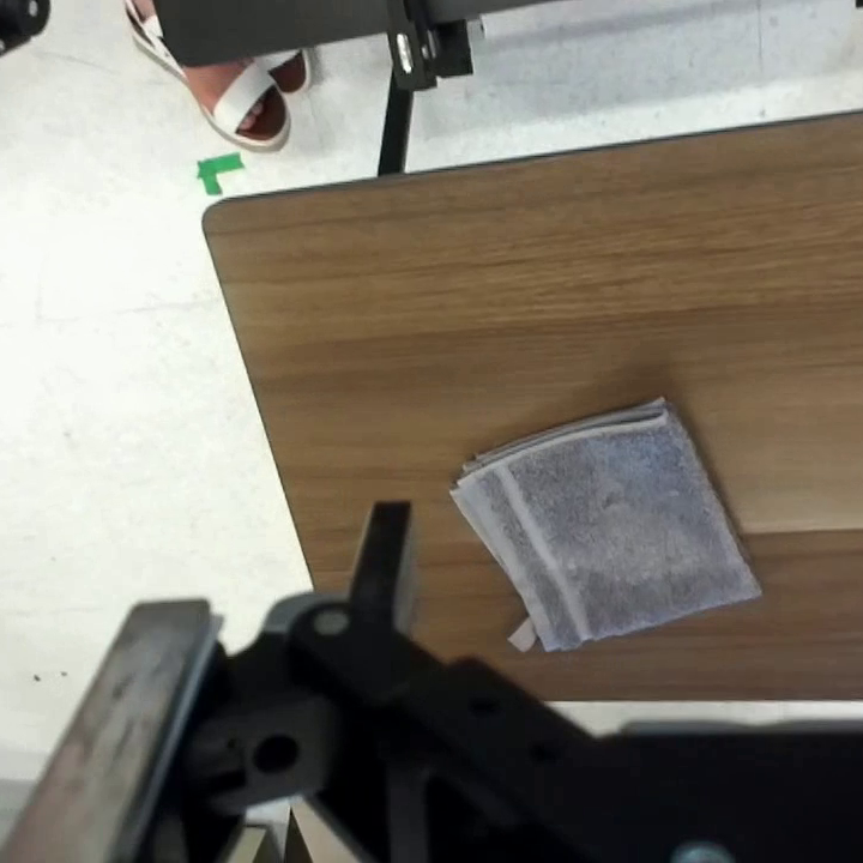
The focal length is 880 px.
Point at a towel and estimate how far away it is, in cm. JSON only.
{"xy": [620, 529], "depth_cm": 61.0}
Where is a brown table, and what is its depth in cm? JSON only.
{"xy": [818, 300], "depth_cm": 54.7}
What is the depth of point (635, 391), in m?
0.597
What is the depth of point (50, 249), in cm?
142.2
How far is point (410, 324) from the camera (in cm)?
60.3
